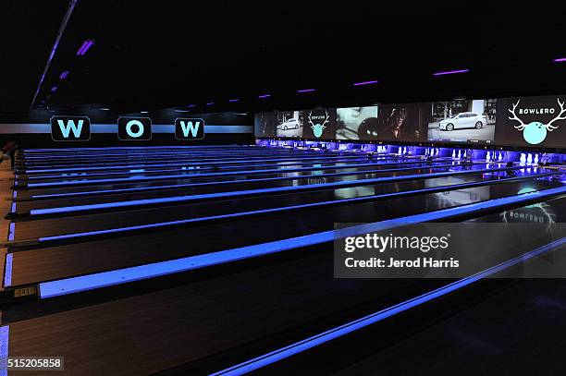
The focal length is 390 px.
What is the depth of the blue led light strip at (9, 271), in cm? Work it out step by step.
Endpoints: (9, 253), (8, 286)
Actual size ≈ 22.1 cm
Size in pixels = √((9 − 8)² + (286 − 253)²) = 33 px
Distance from the camera = focal length × actual size / size in pixels = 390 × 22.1 / 33 = 261.2 cm
